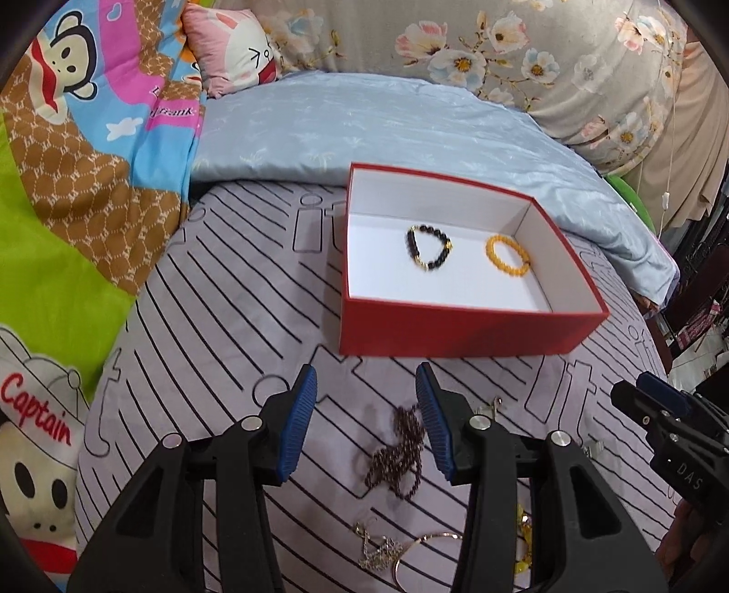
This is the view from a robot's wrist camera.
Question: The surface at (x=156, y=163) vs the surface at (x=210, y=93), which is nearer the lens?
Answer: surface at (x=156, y=163)

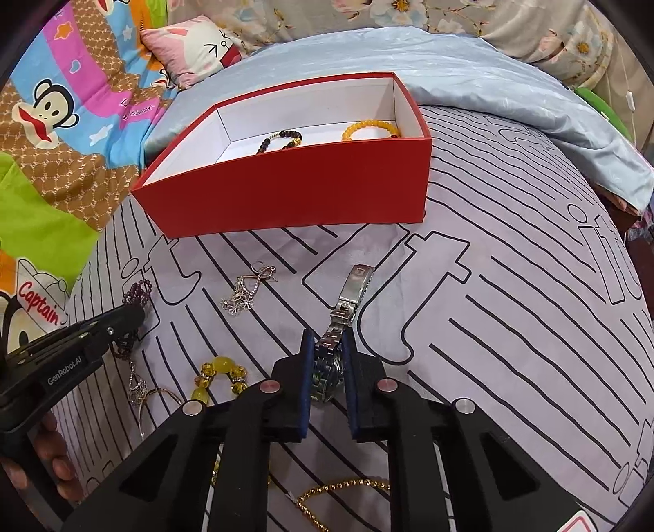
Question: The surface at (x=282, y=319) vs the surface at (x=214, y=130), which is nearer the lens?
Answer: surface at (x=282, y=319)

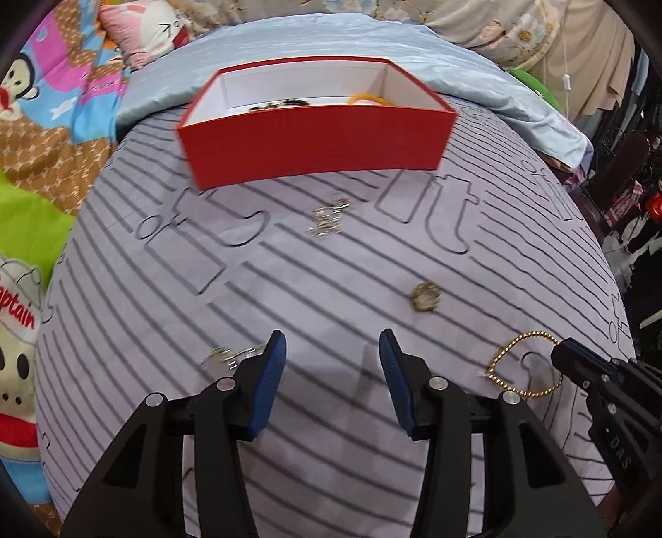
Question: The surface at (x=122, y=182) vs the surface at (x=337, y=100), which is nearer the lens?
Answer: surface at (x=122, y=182)

